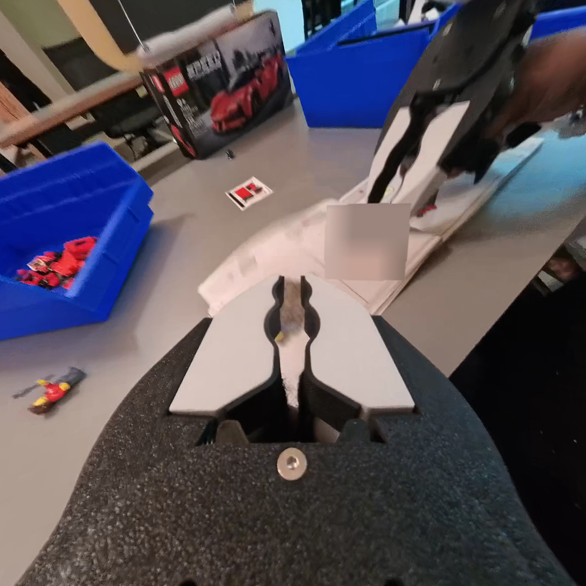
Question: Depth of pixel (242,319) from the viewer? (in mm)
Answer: About 94 mm

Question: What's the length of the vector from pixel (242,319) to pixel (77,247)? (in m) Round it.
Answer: About 0.38 m

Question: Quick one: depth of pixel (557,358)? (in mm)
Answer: About 148 mm

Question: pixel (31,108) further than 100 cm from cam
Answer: Yes

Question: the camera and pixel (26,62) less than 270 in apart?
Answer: Yes

